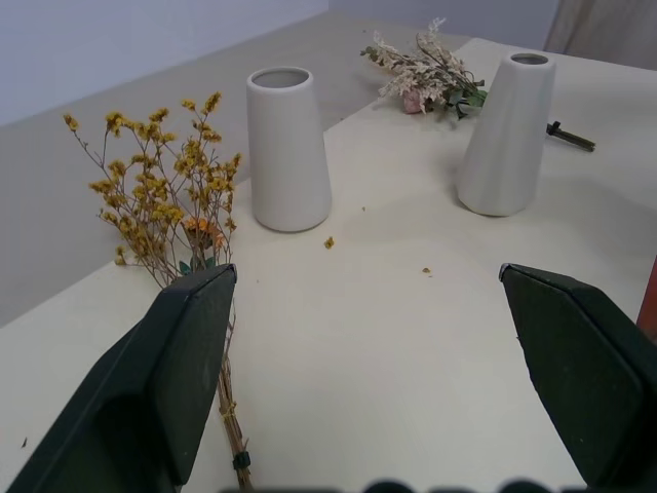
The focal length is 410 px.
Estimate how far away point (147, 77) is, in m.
0.67
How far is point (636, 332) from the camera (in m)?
0.07
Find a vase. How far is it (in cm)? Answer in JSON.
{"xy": [291, 184], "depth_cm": 36.7}
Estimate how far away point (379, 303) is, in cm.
32.4
